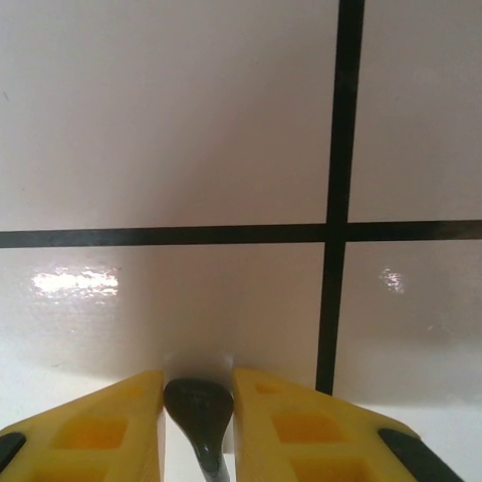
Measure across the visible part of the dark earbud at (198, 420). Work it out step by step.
Actual size ~ 2.1 cm
Endpoints: (198, 378), (198, 462)
Apparent size = 462 - 378 = 84 px
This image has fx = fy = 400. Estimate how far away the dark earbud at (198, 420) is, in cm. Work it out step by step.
Distance from the camera = focal length * actual size / apparent size = 400 * 2.1 / 84 = 10.0 cm
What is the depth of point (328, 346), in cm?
8.8
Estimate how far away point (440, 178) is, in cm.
7.1
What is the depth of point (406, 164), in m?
0.07
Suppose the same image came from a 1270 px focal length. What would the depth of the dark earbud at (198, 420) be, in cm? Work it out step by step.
Distance from the camera = focal length * actual size / apparent size = 1270 * 2.1 / 84 = 31.8 cm
